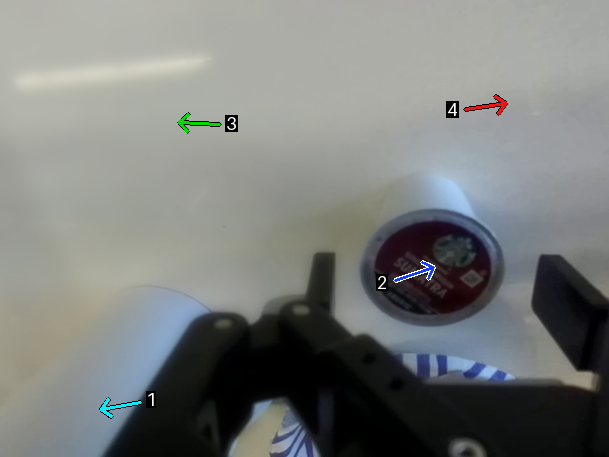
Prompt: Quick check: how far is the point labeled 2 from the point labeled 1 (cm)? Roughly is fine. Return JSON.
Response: {"value_cm": 13}

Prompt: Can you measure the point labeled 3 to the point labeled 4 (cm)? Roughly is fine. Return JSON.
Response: {"value_cm": 13}

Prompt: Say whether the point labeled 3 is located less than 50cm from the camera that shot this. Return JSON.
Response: {"value": true}

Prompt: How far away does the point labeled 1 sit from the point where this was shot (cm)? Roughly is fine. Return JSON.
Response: {"value_cm": 18}

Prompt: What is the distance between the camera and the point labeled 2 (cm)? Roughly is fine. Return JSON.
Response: {"value_cm": 16}

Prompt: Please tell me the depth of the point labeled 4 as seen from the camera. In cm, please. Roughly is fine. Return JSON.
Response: {"value_cm": 17}

